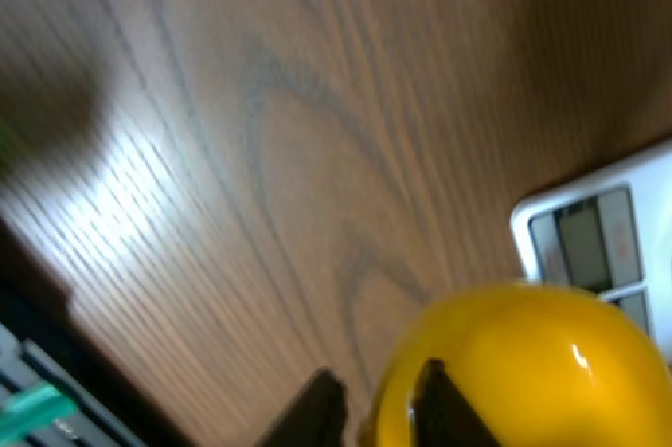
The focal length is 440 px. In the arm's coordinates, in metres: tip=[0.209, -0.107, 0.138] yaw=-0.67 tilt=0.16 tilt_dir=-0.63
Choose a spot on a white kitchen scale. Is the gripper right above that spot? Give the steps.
White kitchen scale: pixel (622, 234)
Going straight down, the gripper lands at: (333, 183)
Gap right in the picture ~ 0.156 m
Gap up in the picture ~ -0.027 m
Picture right, in the arm's axes = (cos(yaw), sin(yaw)) = (cos(-0.67), sin(-0.67)) = (0.784, -0.621)
Picture up, in the arm's axes = (-sin(yaw), cos(yaw)) = (0.621, 0.784)
Move = gap right * picture right + gap up * picture up = 0.156 * (0.784, -0.621) + (-0.027) * (0.621, 0.784) = (0.106, -0.118) m
Goal = tip + move = (0.209, -0.107) + (0.106, -0.118) = (0.315, -0.225) m
Length of the move = sqrt(0.106**2 + (-0.118)**2) = 0.159 m
Lined up (within 0.02 m)? 0.159 >= 0.02, so no
